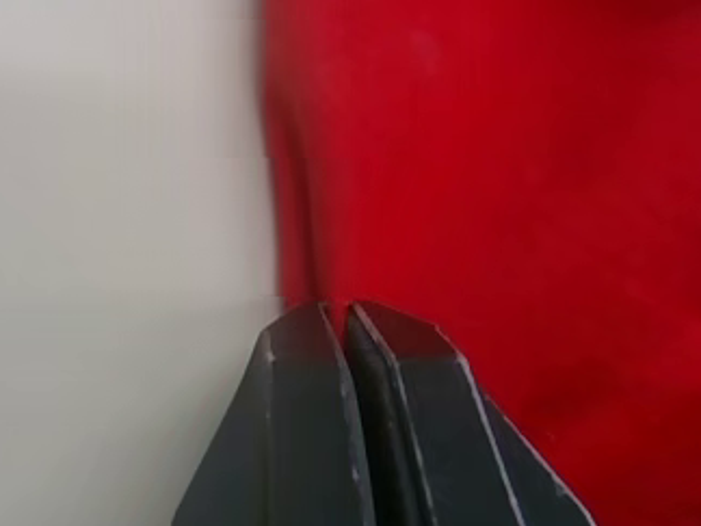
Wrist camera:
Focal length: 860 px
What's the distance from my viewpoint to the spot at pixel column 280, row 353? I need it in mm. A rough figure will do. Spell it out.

seventy-six millimetres

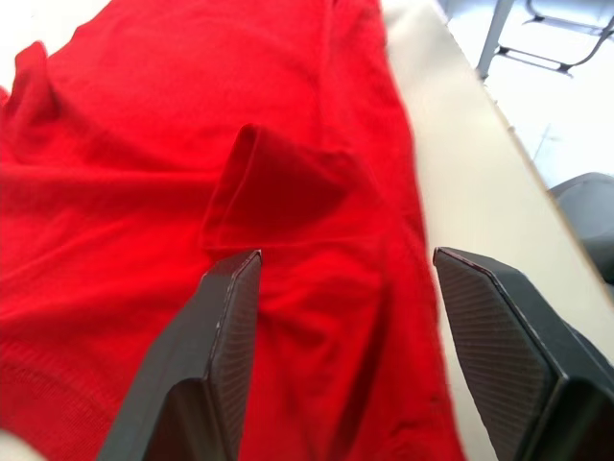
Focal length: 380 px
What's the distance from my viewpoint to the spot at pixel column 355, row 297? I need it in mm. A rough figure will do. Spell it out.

one hundred twenty millimetres

